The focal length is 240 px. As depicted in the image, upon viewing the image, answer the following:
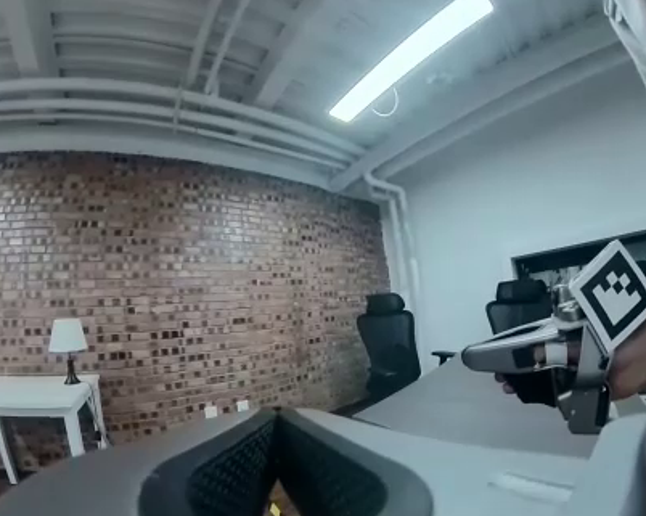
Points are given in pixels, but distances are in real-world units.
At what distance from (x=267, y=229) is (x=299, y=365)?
48.71 inches

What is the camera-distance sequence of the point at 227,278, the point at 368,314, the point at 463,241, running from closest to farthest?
the point at 227,278 → the point at 368,314 → the point at 463,241

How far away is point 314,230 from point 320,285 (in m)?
0.546

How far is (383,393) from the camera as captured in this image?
1.569 meters

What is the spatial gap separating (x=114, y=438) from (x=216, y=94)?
2.516 metres

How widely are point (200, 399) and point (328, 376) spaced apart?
119.8 cm

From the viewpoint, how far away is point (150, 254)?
4.647 feet

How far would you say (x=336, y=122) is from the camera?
2450mm

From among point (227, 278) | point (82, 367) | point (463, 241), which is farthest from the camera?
point (463, 241)

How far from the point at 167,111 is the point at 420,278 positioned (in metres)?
2.762

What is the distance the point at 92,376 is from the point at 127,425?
0.415 metres

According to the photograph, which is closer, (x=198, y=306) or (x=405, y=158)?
(x=198, y=306)

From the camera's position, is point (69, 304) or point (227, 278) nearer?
point (69, 304)

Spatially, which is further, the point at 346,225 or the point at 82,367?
the point at 346,225

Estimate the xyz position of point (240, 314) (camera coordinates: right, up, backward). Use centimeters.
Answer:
(-63.0, -43.0, -174.6)

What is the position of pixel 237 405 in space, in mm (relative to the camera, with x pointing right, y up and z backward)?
(-620, -1121, -1541)

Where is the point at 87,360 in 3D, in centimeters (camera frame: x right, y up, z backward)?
(-145.3, -61.8, -98.4)

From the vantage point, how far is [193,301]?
5.057ft

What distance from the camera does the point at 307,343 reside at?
2075 millimetres

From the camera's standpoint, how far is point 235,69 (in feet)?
5.435

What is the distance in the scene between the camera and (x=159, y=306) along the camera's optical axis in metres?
1.381

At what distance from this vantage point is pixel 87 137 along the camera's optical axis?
4.077ft

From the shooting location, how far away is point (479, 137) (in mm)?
2210
